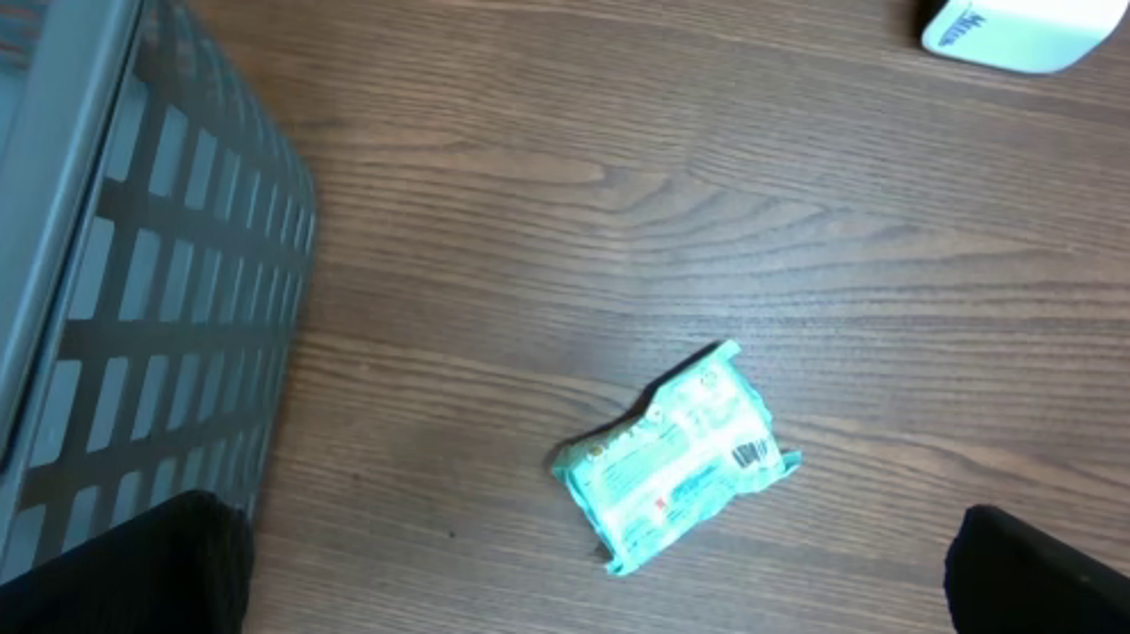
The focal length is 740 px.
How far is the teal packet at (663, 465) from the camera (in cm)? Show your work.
True size ≈ 11.0 cm
Edge pixels: (585, 515), (763, 403)
Size in pixels = √((763 − 585)² + (515 − 403)²) = 210 px
Depth = focal length × true size / size in pixels = 740 × 11.0 / 210 = 38.8 cm
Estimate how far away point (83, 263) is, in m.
0.175
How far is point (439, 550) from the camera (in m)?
0.404
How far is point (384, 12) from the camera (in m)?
0.432
